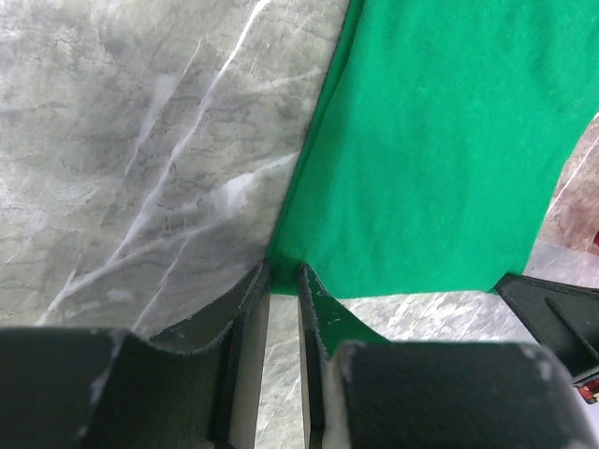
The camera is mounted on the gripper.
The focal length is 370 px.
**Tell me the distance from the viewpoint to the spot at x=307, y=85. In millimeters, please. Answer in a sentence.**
Seen from the camera, the spot at x=307, y=85 lies at a depth of 141 mm.

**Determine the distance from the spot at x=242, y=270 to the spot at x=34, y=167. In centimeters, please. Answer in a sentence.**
The actual distance between the spot at x=242, y=270 and the spot at x=34, y=167 is close to 8.3 cm.

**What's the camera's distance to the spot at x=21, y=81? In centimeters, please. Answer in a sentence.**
The spot at x=21, y=81 lies at roughly 9.4 cm from the camera.

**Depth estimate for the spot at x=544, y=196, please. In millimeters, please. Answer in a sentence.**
In this image, the depth of the spot at x=544, y=196 is roughly 270 mm.

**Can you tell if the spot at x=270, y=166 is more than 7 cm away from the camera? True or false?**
true

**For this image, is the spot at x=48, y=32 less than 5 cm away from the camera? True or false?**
false

